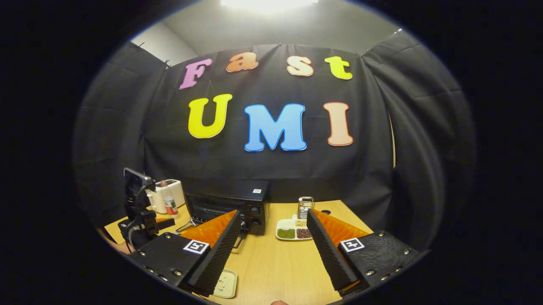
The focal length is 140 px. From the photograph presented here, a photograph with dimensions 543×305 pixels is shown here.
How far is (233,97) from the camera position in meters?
0.731

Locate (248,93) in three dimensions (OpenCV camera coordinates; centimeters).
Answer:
(-14.1, -42.1, 72.5)

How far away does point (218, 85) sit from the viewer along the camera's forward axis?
2.401ft

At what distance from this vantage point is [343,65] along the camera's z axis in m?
0.688

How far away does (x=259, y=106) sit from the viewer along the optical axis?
2.369 ft

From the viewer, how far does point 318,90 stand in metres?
0.705

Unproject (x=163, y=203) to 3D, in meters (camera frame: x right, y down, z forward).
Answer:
(-0.514, 0.254, 0.451)

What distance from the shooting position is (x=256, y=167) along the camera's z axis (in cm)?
74.6

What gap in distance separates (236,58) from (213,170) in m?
0.924

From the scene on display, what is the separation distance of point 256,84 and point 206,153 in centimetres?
57.0

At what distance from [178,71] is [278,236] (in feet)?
4.656

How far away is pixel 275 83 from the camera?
28.12 inches

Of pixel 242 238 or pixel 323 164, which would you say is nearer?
pixel 242 238

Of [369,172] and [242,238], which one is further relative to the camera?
[369,172]

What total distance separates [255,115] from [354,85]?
0.718 meters

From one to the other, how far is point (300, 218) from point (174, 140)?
3.067ft

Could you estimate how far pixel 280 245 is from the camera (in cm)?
39.1

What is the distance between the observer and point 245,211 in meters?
0.445

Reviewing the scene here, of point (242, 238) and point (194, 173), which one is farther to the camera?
point (194, 173)

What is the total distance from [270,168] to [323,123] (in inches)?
16.43

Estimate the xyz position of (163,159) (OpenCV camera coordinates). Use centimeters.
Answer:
(-77.5, 3.2, 73.3)
